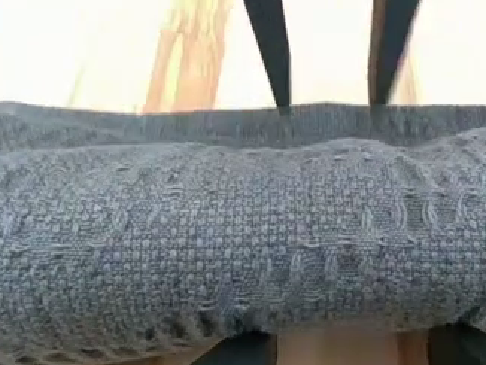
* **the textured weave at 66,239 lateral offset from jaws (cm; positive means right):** -5.4
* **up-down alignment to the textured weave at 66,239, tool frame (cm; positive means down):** -2.9
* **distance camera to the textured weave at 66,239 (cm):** 8.5
